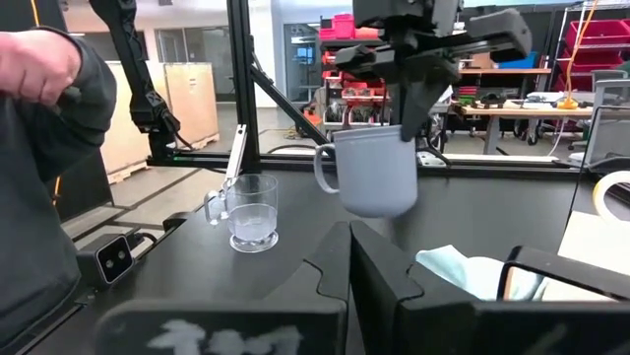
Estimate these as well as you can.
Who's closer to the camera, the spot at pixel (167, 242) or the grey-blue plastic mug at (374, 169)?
the grey-blue plastic mug at (374, 169)
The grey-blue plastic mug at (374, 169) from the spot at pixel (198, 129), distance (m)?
3.63 metres
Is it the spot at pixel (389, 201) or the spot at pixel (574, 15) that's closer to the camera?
the spot at pixel (389, 201)
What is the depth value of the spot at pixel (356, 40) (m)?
1.98 metres
